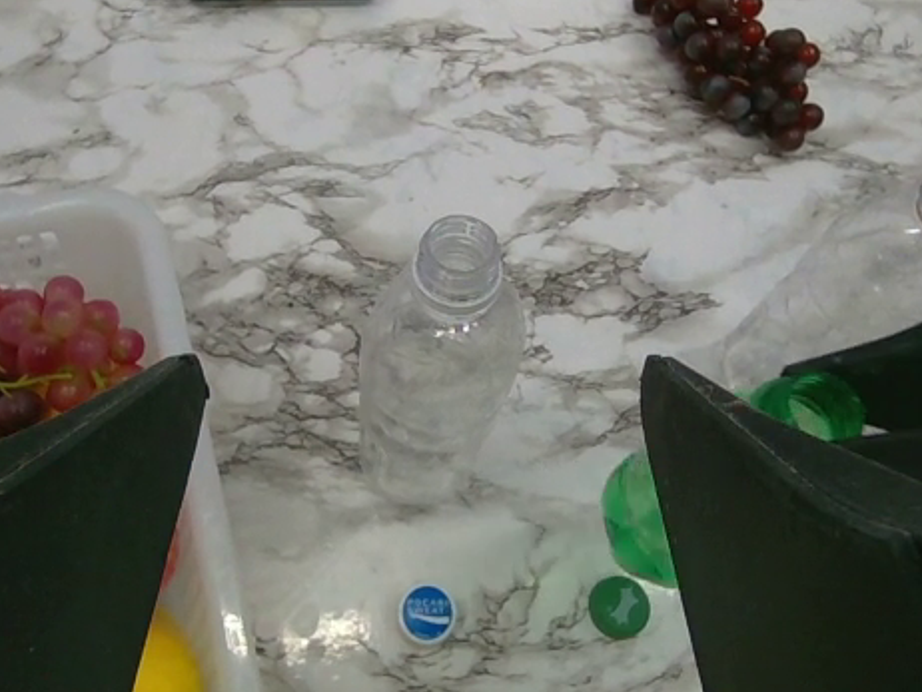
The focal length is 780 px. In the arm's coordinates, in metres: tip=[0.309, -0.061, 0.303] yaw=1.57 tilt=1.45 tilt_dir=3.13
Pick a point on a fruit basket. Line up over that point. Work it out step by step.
Fruit basket: pixel (98, 238)
Where the gripper would land: (370, 627)
Gap right in the image ~ -0.142 m
Gap up in the image ~ 0.155 m
Image right, in the arm's axes = (cos(yaw), sin(yaw)) = (cos(1.57), sin(1.57)) = (0.001, 1.000)
Image up, in the arm's axes = (-sin(yaw), cos(yaw)) = (-1.000, 0.001)
Move = gap right * image right + gap up * image up = -0.142 * (0.001, 1.000) + 0.155 * (-1.000, 0.001) = (-0.155, -0.142) m
Target = tip + move = (0.309, -0.061) + (-0.155, -0.142) = (0.154, -0.203) m
Distance to move = sqrt((-0.155)**2 + (-0.142)**2) = 0.210 m
Lined up before moving (within 0.02 m)? 0.210 >= 0.02, so no
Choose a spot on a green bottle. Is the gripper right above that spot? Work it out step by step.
Green bottle: pixel (817, 403)
Where the gripper would land: (370, 627)
Gap right in the image ~ 0.127 m
Gap up in the image ~ 0.032 m
Image right, in the arm's axes = (cos(yaw), sin(yaw)) = (cos(1.57), sin(1.57)) = (0.001, 1.000)
Image up, in the arm's axes = (-sin(yaw), cos(yaw)) = (-1.000, 0.001)
Move = gap right * image right + gap up * image up = 0.127 * (0.001, 1.000) + 0.032 * (-1.000, 0.001) = (-0.032, 0.127) m
Target = tip + move = (0.309, -0.061) + (-0.032, 0.127) = (0.277, 0.066) m
Distance to move = sqrt((-0.032)**2 + 0.127**2) = 0.131 m
Lined up (within 0.02 m)? 0.131 >= 0.02, so no
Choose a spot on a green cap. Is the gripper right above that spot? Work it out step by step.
Green cap: pixel (617, 599)
Where the gripper would land: (370, 627)
Gap right in the image ~ 0.124 m
Gap up in the image ~ 0.013 m
Image right, in the arm's axes = (cos(yaw), sin(yaw)) = (cos(1.57), sin(1.57)) = (0.001, 1.000)
Image up, in the arm's axes = (-sin(yaw), cos(yaw)) = (-1.000, 0.001)
Move = gap right * image right + gap up * image up = 0.124 * (0.001, 1.000) + 0.013 * (-1.000, 0.001) = (-0.013, 0.124) m
Target = tip + move = (0.309, -0.061) + (-0.013, 0.124) = (0.296, 0.063) m
Distance to move = sqrt((-0.013)**2 + 0.124**2) = 0.125 m
Lined up (within 0.02 m)? 0.125 >= 0.02, so no
